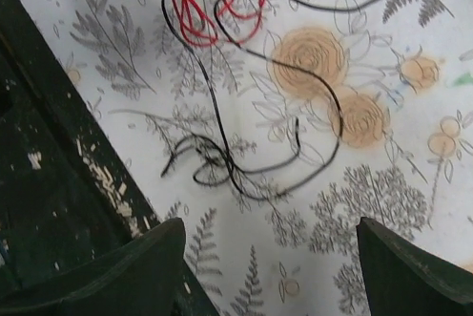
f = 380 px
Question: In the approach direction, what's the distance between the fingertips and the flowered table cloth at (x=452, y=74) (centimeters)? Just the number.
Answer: 7.9

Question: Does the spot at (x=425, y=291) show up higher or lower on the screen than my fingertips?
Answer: lower

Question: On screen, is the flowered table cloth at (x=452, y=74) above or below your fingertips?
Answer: above

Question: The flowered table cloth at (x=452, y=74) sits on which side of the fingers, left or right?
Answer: right

